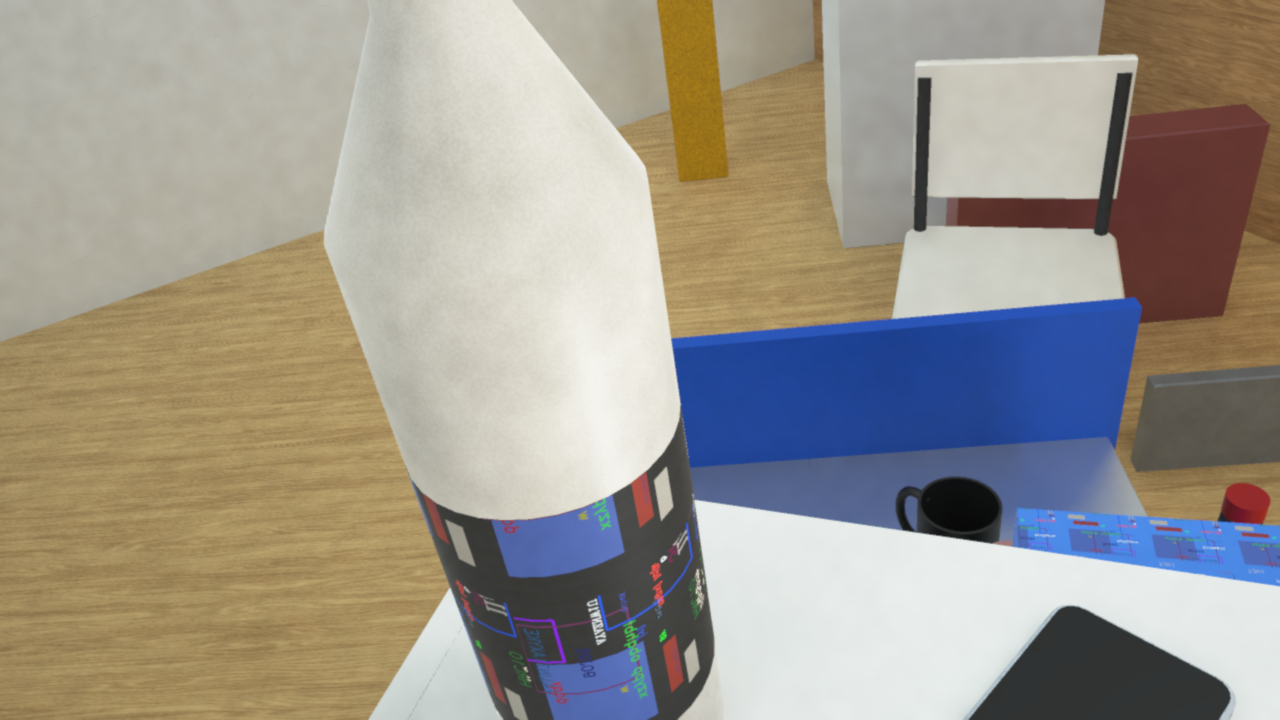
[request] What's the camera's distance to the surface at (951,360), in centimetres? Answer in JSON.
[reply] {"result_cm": 111}
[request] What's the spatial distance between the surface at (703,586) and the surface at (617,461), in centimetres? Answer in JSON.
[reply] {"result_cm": 9}
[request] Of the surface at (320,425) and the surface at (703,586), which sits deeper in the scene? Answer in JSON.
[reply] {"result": "surface at (320,425)"}
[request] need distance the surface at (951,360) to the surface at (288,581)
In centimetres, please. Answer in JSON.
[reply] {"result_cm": 174}
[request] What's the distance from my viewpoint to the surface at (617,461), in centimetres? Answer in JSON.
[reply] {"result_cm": 28}
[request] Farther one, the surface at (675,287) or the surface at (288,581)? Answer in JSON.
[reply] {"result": "surface at (675,287)"}
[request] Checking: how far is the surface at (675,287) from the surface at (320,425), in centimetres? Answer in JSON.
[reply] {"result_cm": 112}
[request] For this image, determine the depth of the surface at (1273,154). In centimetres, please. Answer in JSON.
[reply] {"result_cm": 276}
